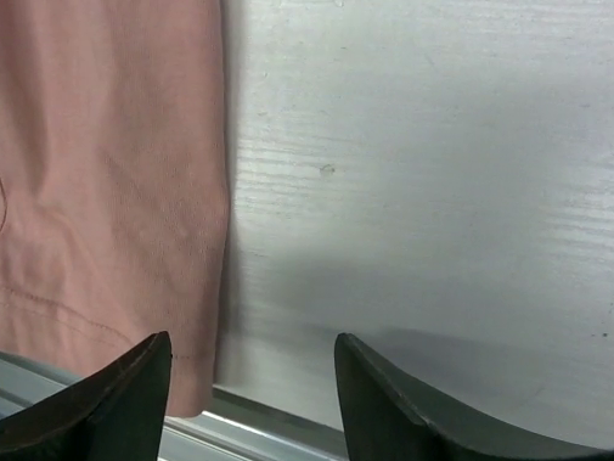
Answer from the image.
the cloth at (43, 133) along-axis offset from fingertips:
84 mm
the cloth at (43, 133) lateral side vs the fingertips:
left
